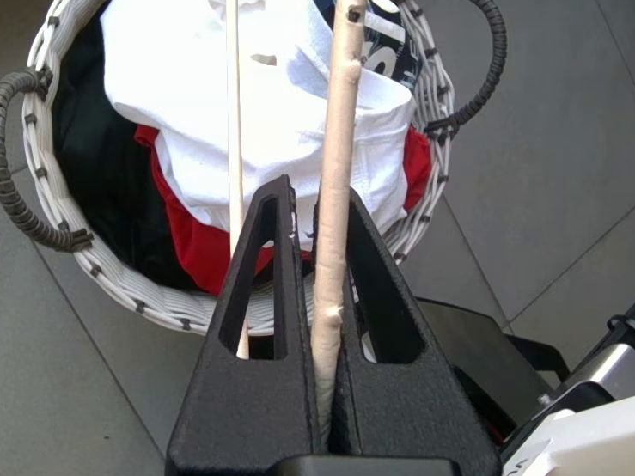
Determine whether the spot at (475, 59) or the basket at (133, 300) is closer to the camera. The basket at (133, 300) is the nearer one.
